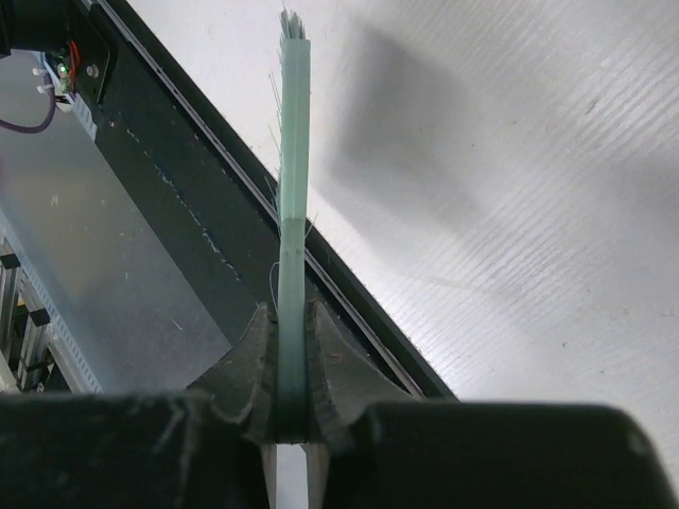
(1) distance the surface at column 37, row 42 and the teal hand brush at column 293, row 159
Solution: 48.7 centimetres
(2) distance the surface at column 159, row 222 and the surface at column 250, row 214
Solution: 13.6 centimetres
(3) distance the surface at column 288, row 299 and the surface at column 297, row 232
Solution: 1.8 centimetres
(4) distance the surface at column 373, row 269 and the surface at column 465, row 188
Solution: 8.4 centimetres
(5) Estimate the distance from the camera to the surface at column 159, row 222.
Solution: 45.8 centimetres
